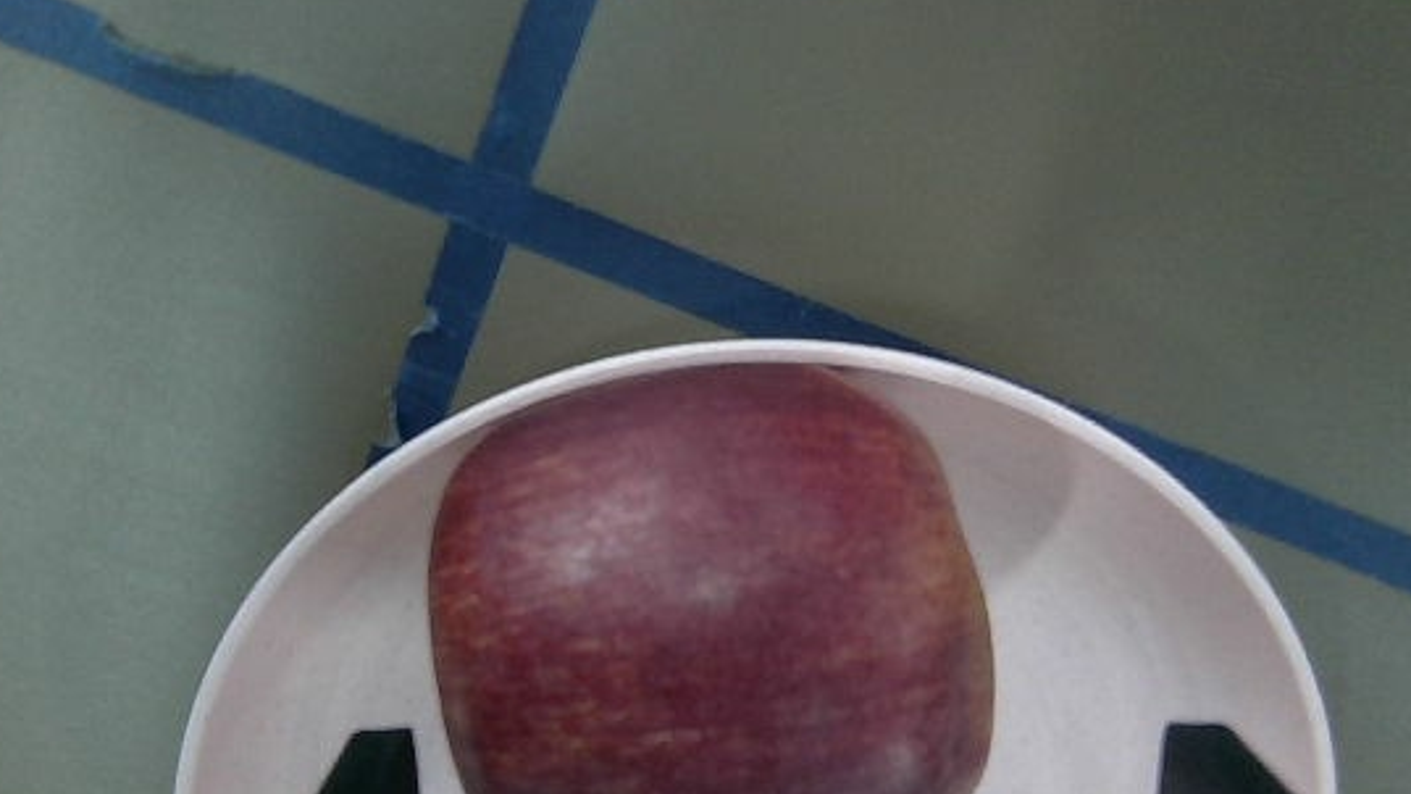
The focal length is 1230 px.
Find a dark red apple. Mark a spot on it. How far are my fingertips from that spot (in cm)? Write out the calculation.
Where the fingertips would meet: at (785, 761), depth ≈ 15.9 cm
Dark red apple: at (713, 632), depth ≈ 13.6 cm
Ahead = object depth - fingertip depth = 13.6 - 15.9 = -2.3 cm
Right of the fingertips ≈ -1.0 cm
Down from the fingertips ≈ -2.0 cm
Distance = √(ahead² + right² + down²) = √((-2.3)² + (-1.0)² + (-2.0)²) = 3.2 cm
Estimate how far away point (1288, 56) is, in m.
0.189
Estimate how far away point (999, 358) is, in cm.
20.5
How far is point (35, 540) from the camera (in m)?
0.214
